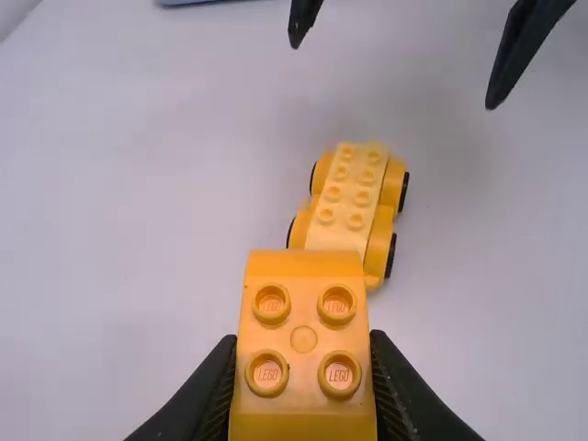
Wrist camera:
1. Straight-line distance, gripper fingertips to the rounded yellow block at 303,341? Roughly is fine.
It's 1 cm.
